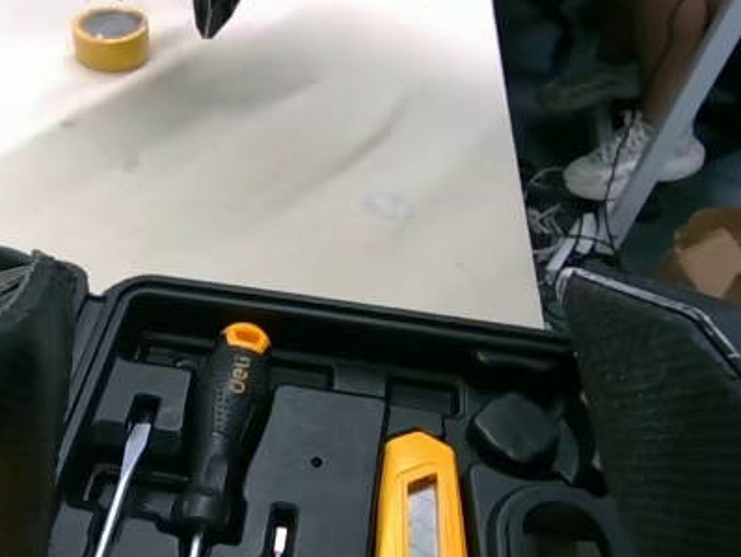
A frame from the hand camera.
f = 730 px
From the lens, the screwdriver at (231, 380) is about 247 millimetres away.
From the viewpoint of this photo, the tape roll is 409 millimetres away.
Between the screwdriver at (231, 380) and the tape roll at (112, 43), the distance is 255 millimetres.
